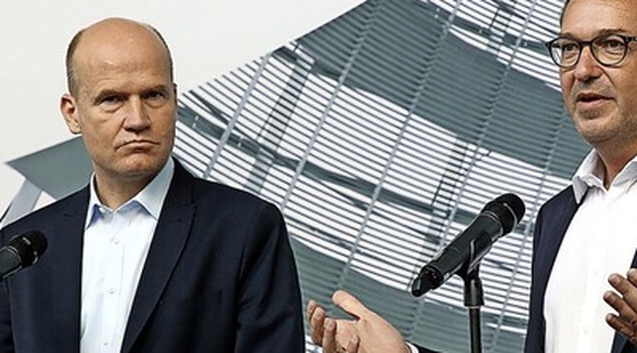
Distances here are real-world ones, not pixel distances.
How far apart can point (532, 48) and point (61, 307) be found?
177cm

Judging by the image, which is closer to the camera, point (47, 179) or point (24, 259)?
point (24, 259)

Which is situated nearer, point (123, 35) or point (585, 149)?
point (123, 35)

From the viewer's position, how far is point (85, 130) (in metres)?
3.19

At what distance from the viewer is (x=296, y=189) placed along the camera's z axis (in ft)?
14.6

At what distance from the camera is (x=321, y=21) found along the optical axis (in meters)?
4.53

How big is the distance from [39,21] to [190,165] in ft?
2.78

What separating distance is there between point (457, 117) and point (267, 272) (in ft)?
4.76

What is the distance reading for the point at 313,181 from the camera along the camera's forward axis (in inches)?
175

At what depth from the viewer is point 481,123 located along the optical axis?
171 inches

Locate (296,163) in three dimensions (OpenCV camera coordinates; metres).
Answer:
(-0.07, -0.04, 4.48)

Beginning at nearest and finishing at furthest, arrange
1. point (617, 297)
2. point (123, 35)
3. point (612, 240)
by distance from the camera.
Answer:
point (617, 297), point (612, 240), point (123, 35)

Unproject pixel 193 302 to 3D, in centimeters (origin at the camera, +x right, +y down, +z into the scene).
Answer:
(-25, 26, 303)

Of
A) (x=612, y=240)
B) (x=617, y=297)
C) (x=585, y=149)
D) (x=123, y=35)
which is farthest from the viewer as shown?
(x=585, y=149)

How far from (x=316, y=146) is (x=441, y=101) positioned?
16.0 inches

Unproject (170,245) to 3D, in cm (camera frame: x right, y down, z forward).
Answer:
(-31, 14, 309)

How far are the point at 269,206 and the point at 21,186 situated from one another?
6.21ft

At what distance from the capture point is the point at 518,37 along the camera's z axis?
428 centimetres

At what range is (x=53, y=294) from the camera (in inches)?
123

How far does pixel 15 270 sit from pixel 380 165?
5.68 feet

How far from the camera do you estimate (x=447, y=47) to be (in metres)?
4.36

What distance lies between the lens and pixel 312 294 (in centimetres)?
438
